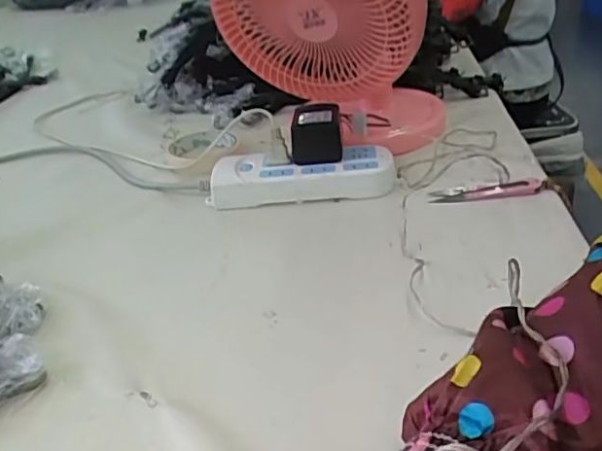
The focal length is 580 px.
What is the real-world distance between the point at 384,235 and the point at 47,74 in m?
0.839

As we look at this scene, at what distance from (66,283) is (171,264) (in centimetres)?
8.7

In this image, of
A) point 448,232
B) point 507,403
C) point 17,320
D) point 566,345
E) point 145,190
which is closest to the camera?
point 507,403

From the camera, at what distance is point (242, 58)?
0.658 metres

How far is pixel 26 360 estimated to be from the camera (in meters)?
0.388

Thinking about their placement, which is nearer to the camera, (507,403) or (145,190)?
(507,403)

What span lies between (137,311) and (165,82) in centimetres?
49.9

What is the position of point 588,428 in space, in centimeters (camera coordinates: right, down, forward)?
(12.2, 8.6, 24.2)

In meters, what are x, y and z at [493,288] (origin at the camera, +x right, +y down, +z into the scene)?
(0.143, 0.047, 0.427)

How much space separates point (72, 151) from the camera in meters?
0.750

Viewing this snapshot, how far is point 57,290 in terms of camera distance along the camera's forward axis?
0.484 metres

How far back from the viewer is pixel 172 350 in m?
0.407

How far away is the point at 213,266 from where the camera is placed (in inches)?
19.68

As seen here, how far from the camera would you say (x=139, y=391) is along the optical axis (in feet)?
1.227

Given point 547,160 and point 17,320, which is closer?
point 17,320

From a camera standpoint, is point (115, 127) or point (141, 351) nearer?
point (141, 351)

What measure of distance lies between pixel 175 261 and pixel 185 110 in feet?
1.291

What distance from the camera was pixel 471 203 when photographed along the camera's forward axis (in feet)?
1.756

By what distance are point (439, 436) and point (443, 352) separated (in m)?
0.135

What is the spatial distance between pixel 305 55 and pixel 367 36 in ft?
0.403

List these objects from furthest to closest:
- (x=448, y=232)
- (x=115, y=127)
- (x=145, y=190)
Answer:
1. (x=115, y=127)
2. (x=145, y=190)
3. (x=448, y=232)

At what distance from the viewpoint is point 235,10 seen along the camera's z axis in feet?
2.030

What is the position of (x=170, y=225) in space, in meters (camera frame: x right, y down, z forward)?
(-0.129, 0.000, 0.579)
